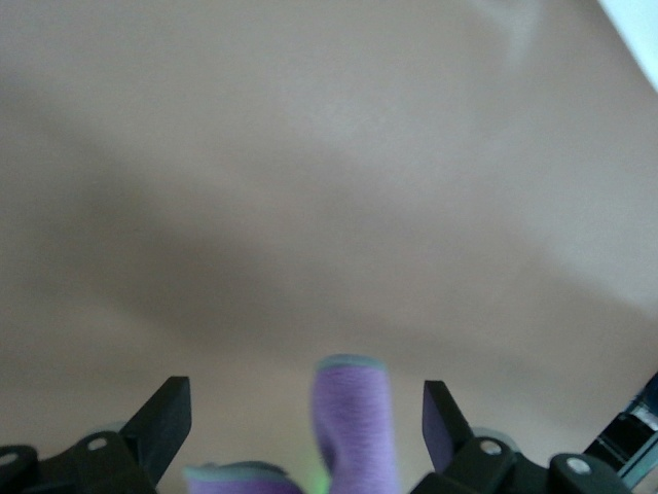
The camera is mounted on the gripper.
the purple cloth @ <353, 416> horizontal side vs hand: Right.
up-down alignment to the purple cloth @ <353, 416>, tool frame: 42 millimetres down.
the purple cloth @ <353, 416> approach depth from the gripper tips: 69 millimetres.
